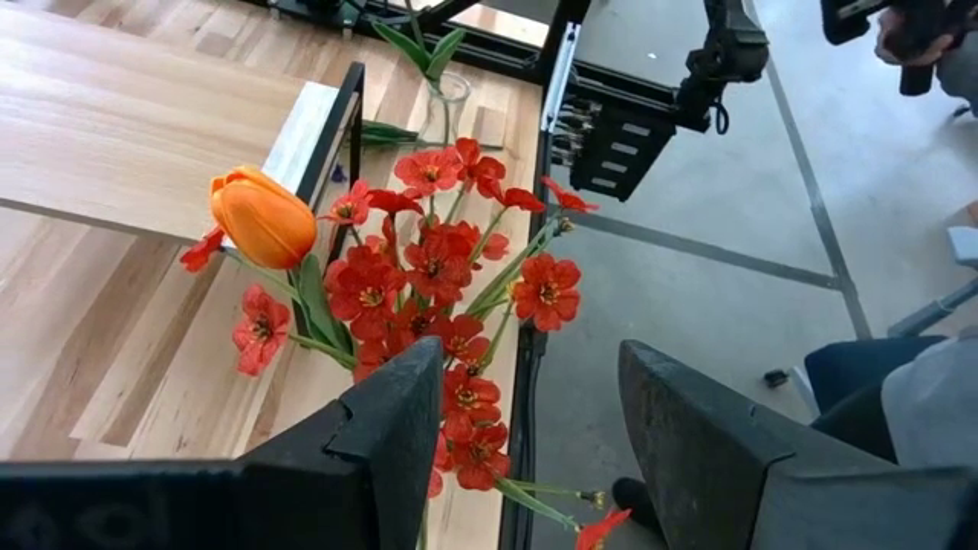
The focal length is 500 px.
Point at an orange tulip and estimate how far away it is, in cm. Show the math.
Location: (266, 220)
Endpoints: (212, 180), (304, 253)
Size in the image = sqrt((304 - 212)^2 + (253 - 180)^2) = 117 px
Real size ≈ 4.4 cm
Distance from the camera = focal length * real size / size in the image = 500 * 4.4 / 117 = 18.8 cm
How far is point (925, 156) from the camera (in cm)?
260.4
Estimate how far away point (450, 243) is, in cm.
24.7
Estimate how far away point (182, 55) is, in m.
0.44
